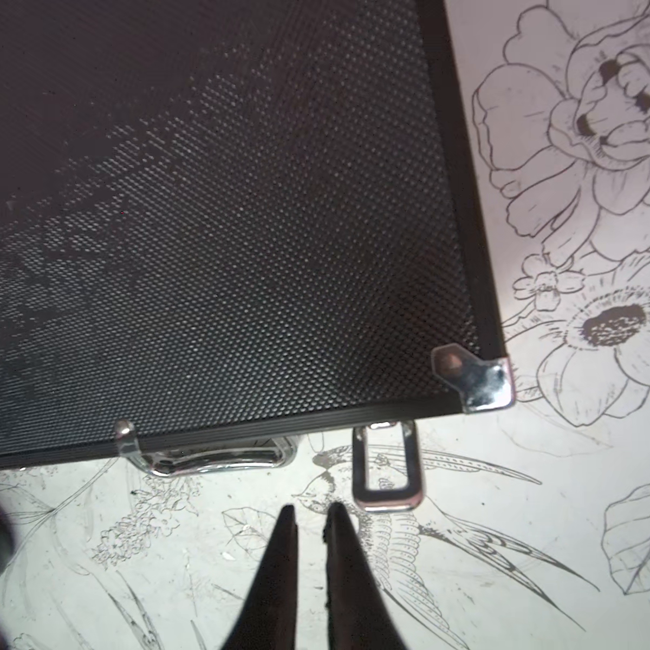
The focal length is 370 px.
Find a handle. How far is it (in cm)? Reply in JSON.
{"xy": [216, 459], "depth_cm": 21.4}
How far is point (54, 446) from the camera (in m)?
0.17
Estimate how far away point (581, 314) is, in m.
0.15
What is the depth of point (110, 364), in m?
0.15
